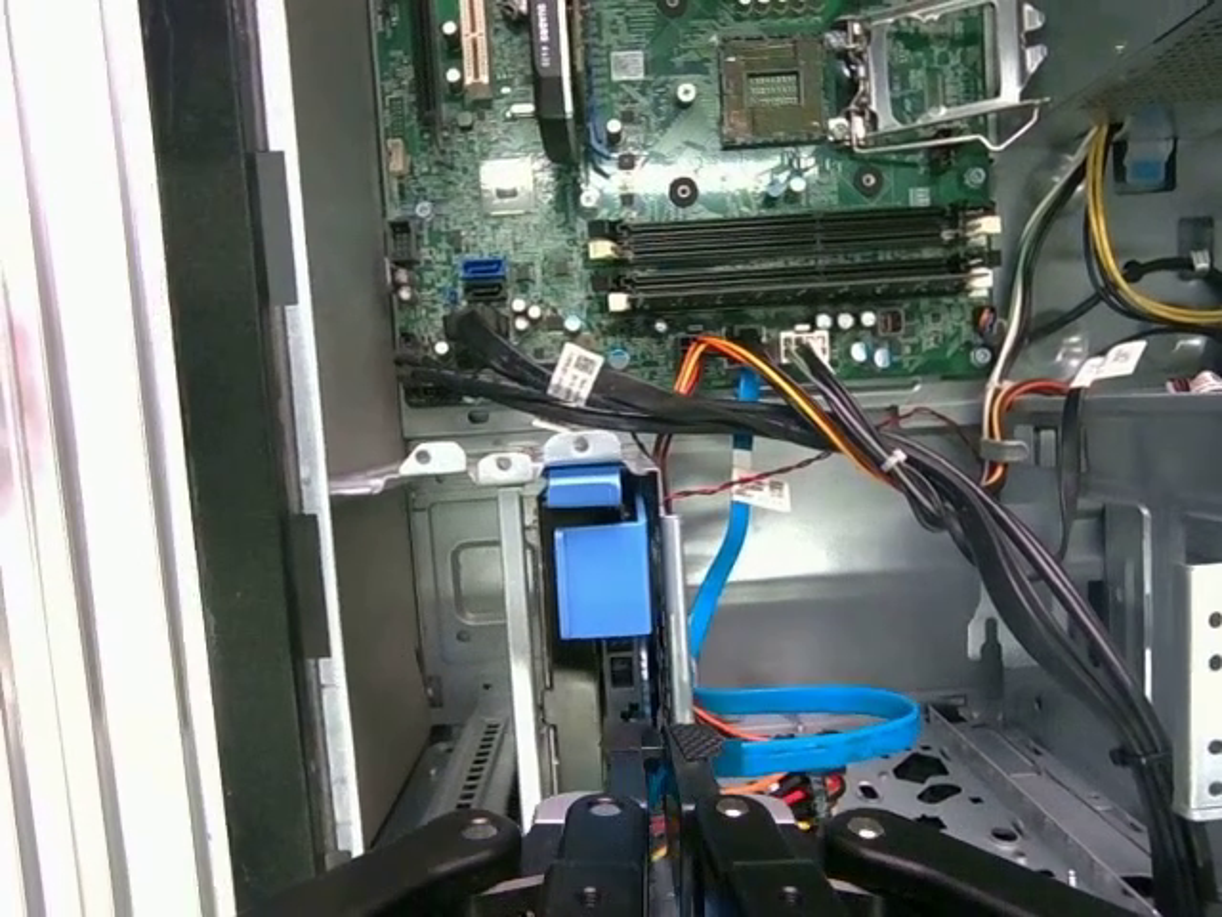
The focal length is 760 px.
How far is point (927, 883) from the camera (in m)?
0.099
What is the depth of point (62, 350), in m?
0.153
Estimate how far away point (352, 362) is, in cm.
25.3
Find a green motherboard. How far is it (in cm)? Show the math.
Location: (711, 209)
Edge pixels: (386, 191), (990, 191)
Size in pixels = 990 - 386 = 604 px
Physical size ≈ 24.7 cm
Depth = focal length · physical size / size in pixels = 760 · 24.7 / 604 = 31.1 cm
